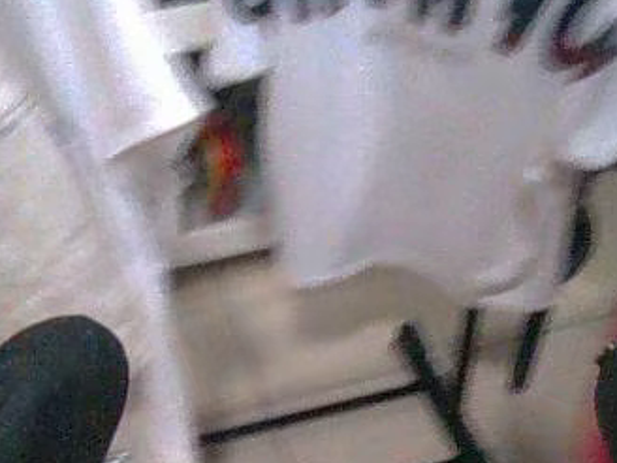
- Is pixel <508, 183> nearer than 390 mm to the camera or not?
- no
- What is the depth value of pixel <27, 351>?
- 83 mm
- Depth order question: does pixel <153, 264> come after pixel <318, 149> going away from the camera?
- no
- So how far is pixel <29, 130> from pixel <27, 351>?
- 426 mm
